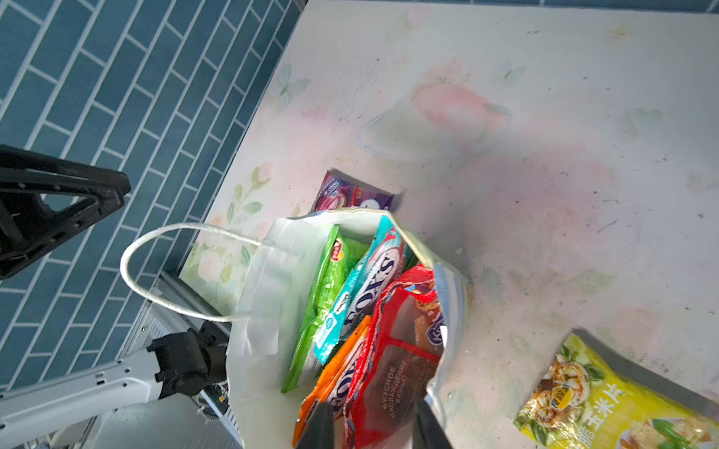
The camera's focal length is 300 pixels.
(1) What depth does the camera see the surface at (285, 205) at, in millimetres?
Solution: Approx. 634 millimetres
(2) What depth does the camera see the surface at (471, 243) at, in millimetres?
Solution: Approx. 456 millimetres
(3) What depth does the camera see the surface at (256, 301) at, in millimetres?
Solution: Approx. 284 millimetres
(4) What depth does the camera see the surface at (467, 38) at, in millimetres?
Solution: Approx. 563 millimetres
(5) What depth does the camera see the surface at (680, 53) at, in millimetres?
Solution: Approx. 417 millimetres
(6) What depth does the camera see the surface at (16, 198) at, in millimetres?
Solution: Approx. 183 millimetres
